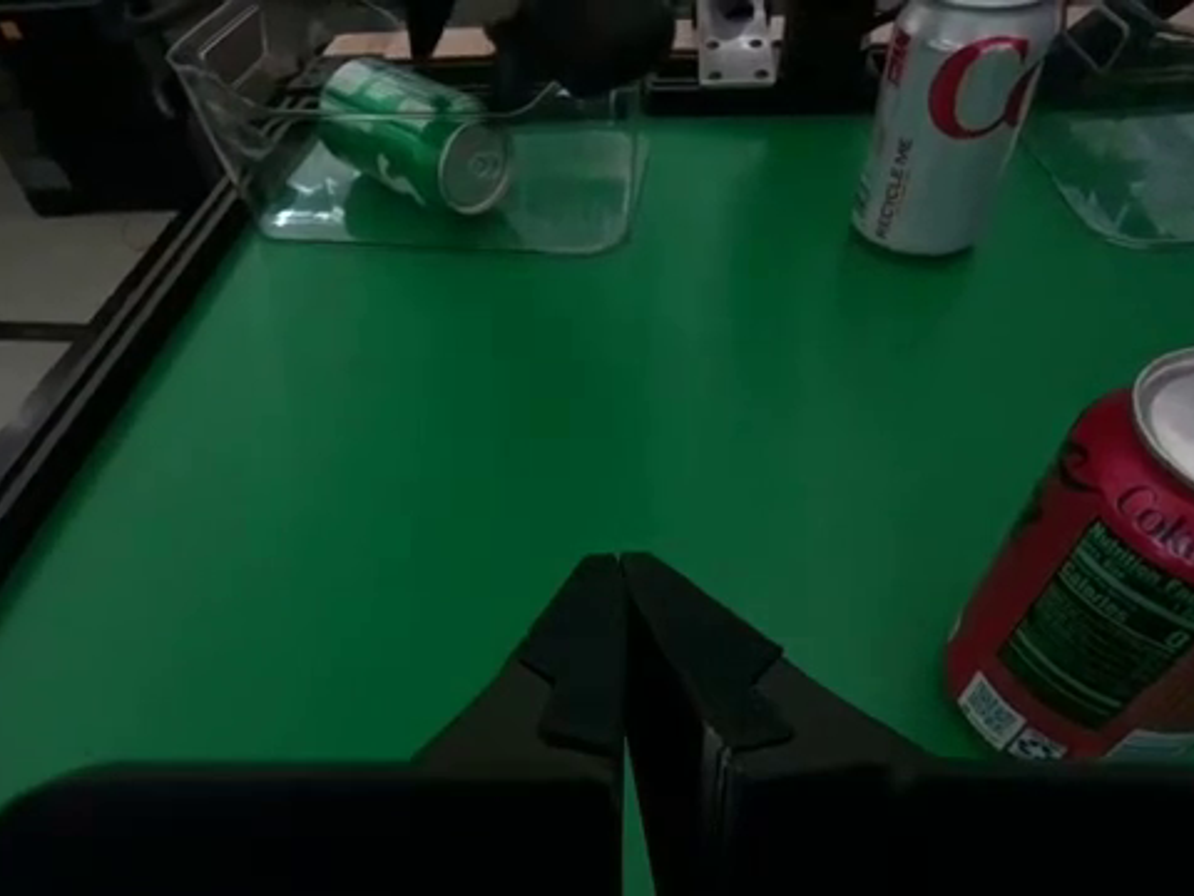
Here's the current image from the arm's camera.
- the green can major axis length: 5 in
